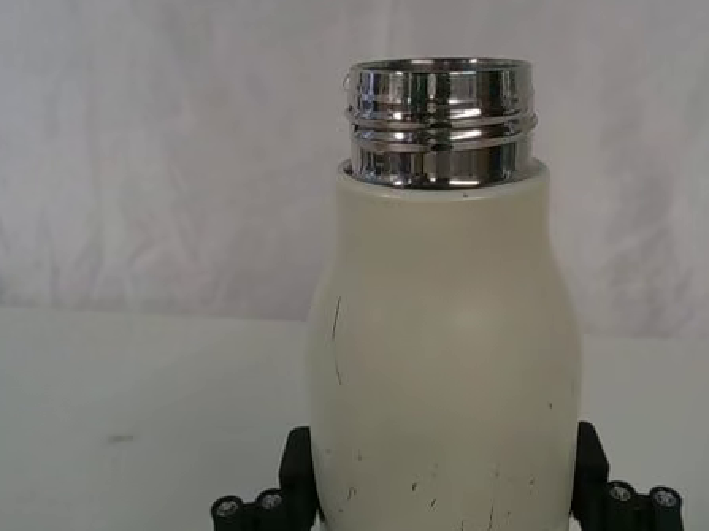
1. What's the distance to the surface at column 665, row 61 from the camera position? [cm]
44.7
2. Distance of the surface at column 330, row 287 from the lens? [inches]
5.6
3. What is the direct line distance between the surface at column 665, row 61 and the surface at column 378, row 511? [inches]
17.1
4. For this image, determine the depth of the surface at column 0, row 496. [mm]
360
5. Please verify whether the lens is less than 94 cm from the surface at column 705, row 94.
Yes
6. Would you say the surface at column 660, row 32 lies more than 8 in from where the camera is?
Yes
